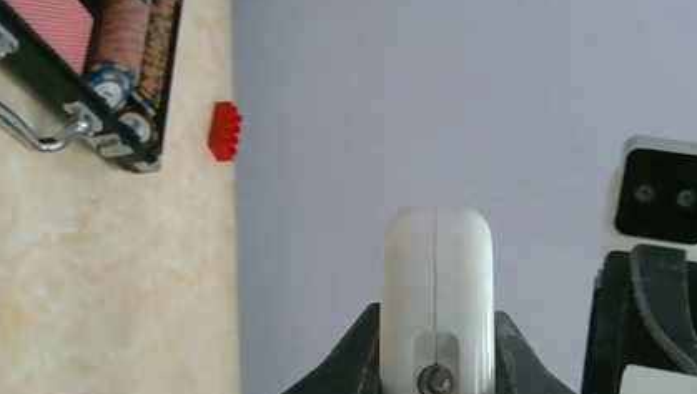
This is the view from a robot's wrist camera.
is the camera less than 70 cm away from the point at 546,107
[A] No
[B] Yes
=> [A]
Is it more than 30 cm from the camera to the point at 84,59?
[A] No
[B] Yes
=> [B]
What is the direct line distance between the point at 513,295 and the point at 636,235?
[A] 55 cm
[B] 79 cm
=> [A]
